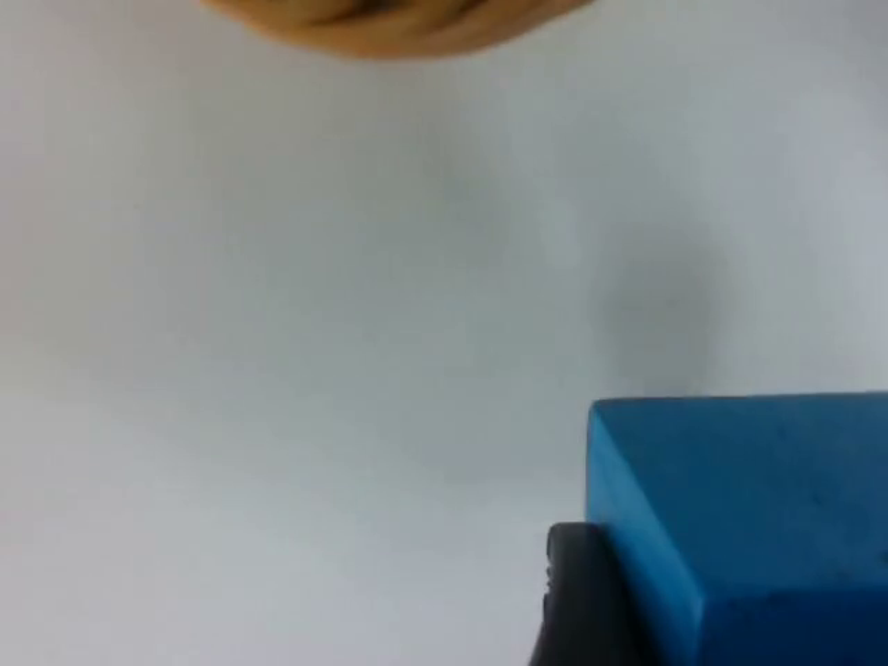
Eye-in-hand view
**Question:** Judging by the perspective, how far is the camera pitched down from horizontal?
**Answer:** 70 deg

